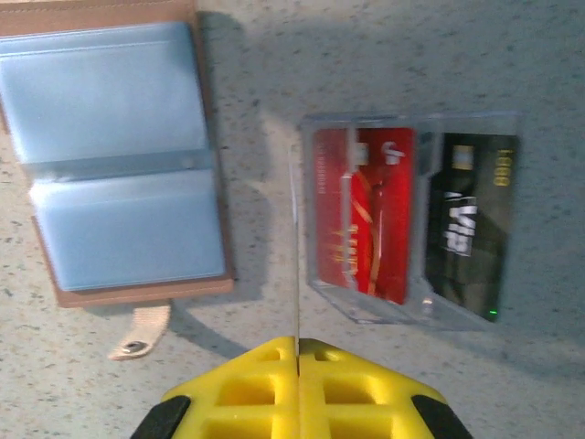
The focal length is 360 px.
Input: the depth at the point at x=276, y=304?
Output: approximately 22.9 cm
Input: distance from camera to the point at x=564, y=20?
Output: approximately 19.3 cm
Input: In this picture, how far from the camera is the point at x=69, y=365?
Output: approximately 22.9 cm
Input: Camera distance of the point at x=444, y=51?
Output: approximately 19.3 cm
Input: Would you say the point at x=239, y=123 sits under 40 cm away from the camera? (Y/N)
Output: Y
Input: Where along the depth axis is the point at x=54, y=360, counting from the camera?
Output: approximately 22.7 cm
